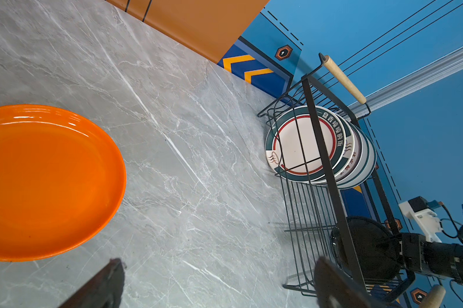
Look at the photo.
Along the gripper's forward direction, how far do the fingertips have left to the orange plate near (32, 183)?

Estimated 11.3 cm.

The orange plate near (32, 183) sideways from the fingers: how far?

Looks like 19.4 cm to the left.

